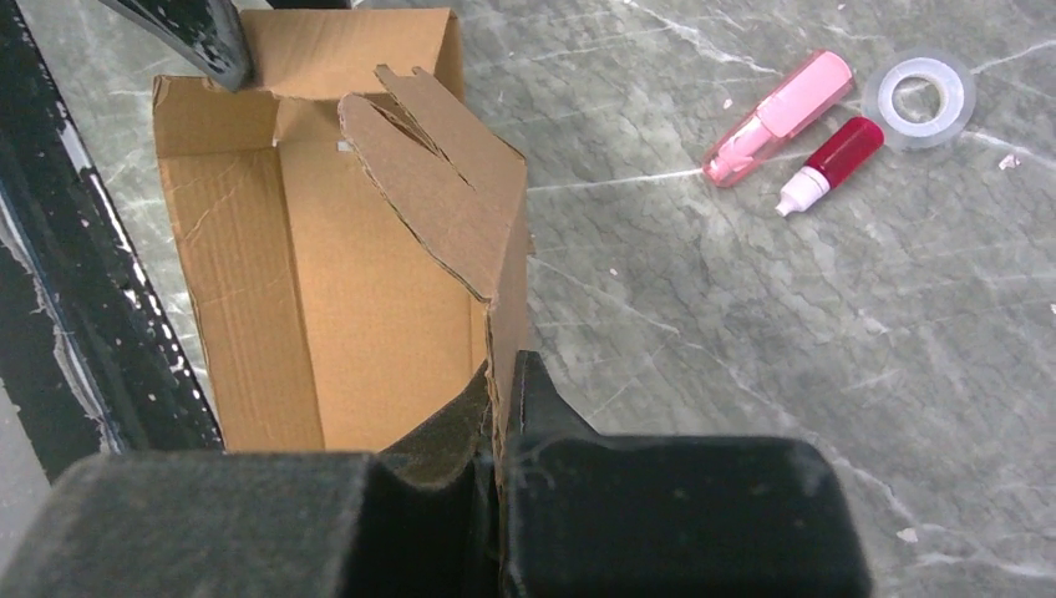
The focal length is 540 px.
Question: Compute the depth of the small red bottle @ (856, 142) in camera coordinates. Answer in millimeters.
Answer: about 263 mm

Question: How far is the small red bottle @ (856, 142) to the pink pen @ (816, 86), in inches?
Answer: about 1.4 in

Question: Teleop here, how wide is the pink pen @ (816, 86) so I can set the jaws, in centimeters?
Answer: about 2.3 cm

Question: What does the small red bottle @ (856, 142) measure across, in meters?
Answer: about 0.020 m

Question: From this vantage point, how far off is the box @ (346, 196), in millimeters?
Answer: about 244 mm

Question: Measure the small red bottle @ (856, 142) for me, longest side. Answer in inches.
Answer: about 2.4 in

